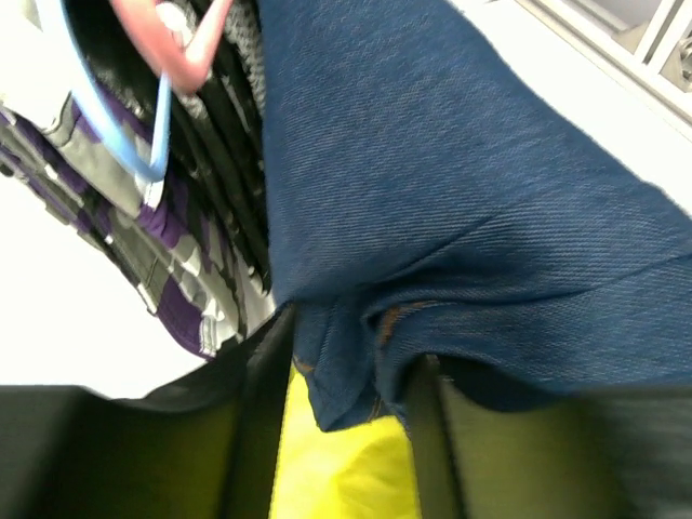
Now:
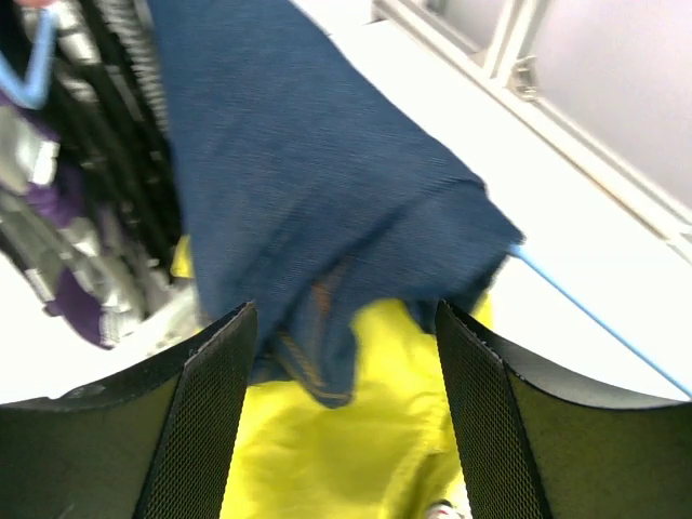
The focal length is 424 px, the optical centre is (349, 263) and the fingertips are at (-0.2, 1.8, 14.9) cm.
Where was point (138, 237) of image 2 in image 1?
[238, 245]
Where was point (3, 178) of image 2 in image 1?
[118, 202]
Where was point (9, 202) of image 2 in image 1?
[123, 220]
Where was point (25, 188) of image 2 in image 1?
[138, 212]
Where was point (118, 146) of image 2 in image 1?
[225, 159]
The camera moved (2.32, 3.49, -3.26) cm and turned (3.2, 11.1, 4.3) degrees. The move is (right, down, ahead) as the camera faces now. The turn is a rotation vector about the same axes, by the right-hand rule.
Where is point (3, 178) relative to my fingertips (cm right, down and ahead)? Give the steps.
Same point in image 1: (118, 202)
Lens distortion: small
With the camera's turn undone = (118, 202) rotated by (-3.2, -11.1, -4.3) degrees = (-5, 242)
Shift in y = 242 - 178 = 64 px
Pixels from centre = 242 - 263 = -21 px
Depth = (focal length * move down - pixels from centre * move ahead) / shift = (424 * 3.49 - (-21) * (-3.26)) / 64 = (1479.76 - 68.46) / 64 = 1411.3 / 64 = 22.1 cm
Right of the camera ≈ -18.3 cm
Down from the camera ≈ -4.4 cm
From the fingertips = (right, down, depth) - fingertips = (-18.3, -4.4, 22.1) - (-0.2, 1.8, 14.9) = (-18.1, -6.2, 7.2) cm
Would the fingertips close on that exact spot? no
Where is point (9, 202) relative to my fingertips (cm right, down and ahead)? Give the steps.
Same point in image 1: (123, 220)
Lens distortion: small
With the camera's turn undone = (123, 220) rotated by (-3.2, -11.1, -4.3) degrees = (3, 262)
Shift in y = 262 - 202 = 60 px
Pixels from centre = 262 - 263 = -1 px
Depth = (focal length * move down - pixels from centre * move ahead) / shift = (424 * 3.49 - (-1) * (-3.26)) / 60 = (1479.76 - 3.26) / 60 = 1476.5 / 60 = 24.6 cm
Right of the camera ≈ -20.0 cm
Down from the camera ≈ -3.6 cm
From the fingertips = (right, down, depth) - fingertips = (-20.0, -3.6, 24.6) - (-0.2, 1.8, 14.9) = (-19.8, -5.4, 9.7) cm
Would the fingertips close on that exact spot? no
